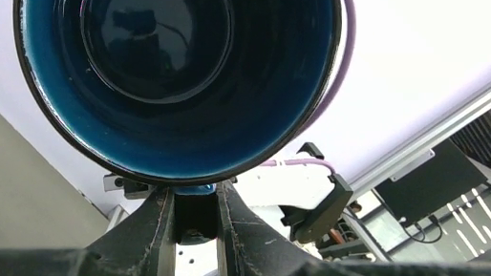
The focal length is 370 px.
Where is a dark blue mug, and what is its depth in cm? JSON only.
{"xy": [177, 31], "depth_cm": 15.7}
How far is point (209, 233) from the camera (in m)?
0.135
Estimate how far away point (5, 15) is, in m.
0.724
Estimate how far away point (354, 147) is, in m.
0.795
